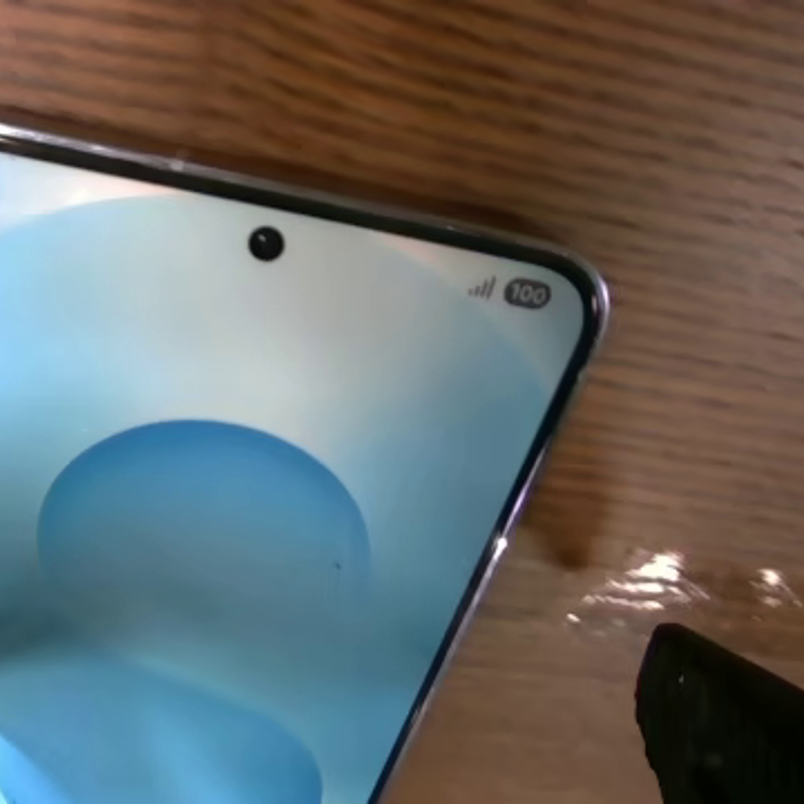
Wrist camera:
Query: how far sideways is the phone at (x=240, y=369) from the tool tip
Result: left: 6 millimetres
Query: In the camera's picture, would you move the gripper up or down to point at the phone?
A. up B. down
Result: A.
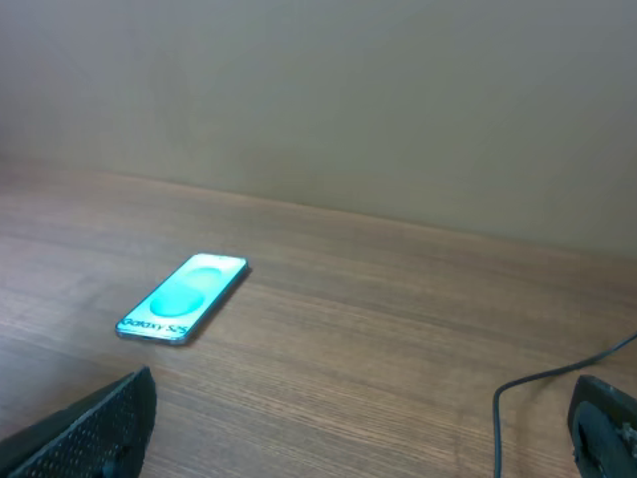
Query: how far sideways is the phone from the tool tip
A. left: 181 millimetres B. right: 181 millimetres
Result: A.
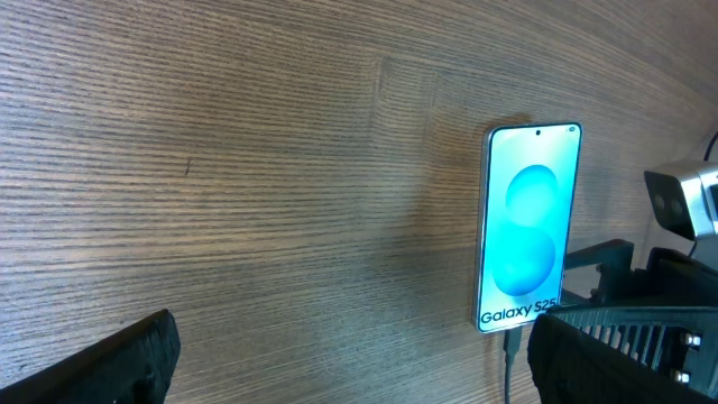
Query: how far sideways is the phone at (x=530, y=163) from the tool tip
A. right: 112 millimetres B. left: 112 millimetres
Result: A.
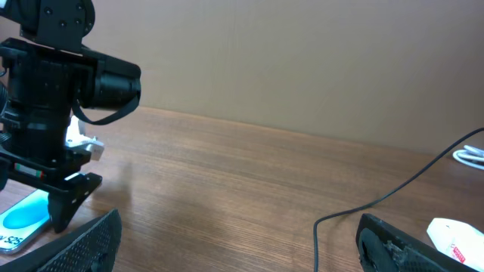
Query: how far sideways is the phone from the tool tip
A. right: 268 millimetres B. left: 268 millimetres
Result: B.
